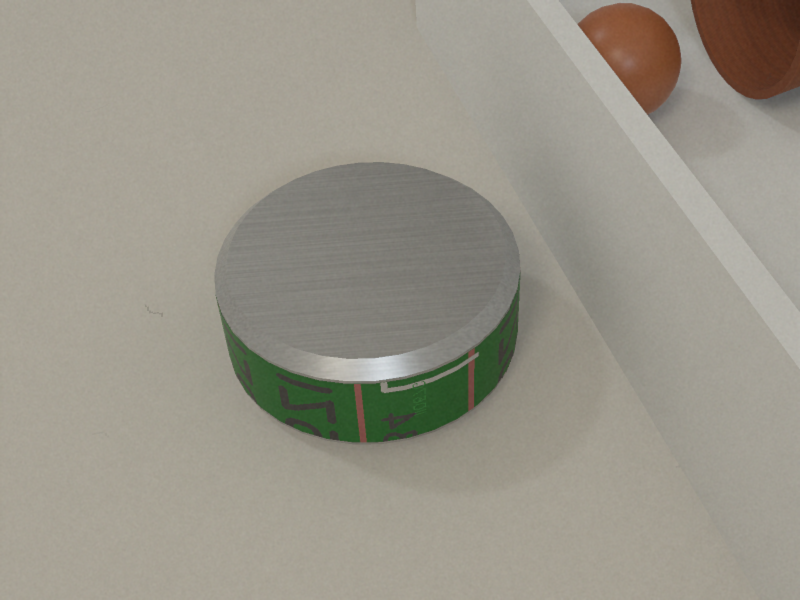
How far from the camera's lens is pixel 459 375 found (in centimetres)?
30.5

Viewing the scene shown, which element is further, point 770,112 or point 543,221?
point 770,112

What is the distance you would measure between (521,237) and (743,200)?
0.073 m

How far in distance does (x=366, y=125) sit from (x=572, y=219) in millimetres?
104

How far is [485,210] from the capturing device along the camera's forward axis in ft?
1.083

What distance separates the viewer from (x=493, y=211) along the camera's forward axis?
1.086 ft

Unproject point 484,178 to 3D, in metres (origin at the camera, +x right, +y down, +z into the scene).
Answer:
(0.029, -0.041, 0.393)

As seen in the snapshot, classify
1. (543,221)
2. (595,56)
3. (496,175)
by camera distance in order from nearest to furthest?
(595,56) → (543,221) → (496,175)

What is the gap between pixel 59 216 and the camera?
38.9 centimetres

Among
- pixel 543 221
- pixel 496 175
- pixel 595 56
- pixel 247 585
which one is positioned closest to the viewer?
pixel 247 585

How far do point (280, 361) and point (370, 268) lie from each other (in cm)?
3.7

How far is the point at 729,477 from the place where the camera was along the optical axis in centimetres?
28.1

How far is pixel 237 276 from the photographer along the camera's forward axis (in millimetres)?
316

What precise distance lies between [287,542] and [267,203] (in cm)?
9.8

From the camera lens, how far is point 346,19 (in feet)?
1.515

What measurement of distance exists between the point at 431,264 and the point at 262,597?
3.85 inches

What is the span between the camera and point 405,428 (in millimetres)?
311

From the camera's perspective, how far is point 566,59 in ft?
1.029

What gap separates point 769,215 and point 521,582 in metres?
0.154

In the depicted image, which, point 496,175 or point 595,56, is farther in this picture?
point 496,175

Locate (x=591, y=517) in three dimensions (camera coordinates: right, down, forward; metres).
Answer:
(0.049, 0.056, 0.300)

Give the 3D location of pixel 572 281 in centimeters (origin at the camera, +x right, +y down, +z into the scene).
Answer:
(5.3, -0.6, 35.5)

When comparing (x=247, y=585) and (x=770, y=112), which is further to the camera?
(x=770, y=112)
